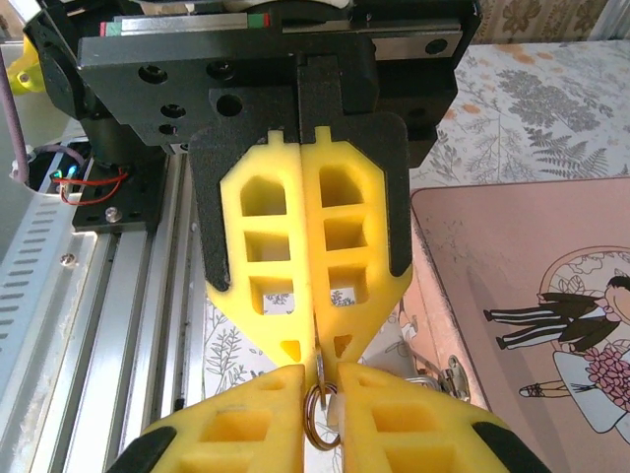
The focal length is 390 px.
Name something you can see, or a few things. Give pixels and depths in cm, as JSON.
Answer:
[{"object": "small silvery fitting", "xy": [438, 380], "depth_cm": 20.3}]

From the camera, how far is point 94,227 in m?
0.32

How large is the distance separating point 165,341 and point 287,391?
227 mm

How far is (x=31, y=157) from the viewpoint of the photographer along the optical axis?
0.39m

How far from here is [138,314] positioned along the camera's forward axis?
0.932ft

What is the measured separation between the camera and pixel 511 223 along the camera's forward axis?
232 mm

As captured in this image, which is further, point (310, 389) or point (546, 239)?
point (546, 239)

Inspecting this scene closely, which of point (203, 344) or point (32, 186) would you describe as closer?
point (203, 344)

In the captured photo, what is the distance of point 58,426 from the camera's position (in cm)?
23.0

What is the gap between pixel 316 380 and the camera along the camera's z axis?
9.6 cm

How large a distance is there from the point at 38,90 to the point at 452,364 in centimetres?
49.6

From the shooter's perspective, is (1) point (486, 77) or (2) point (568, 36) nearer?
(1) point (486, 77)

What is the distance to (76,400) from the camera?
24.1cm

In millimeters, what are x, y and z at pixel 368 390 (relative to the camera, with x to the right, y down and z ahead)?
(10, 30, 75)

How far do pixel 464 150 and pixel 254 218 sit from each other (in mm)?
384

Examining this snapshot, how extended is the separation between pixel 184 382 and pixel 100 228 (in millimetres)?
158

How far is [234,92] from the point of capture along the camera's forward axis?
94 mm

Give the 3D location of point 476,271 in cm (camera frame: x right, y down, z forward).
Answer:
(8.7, 1.9, 20.9)
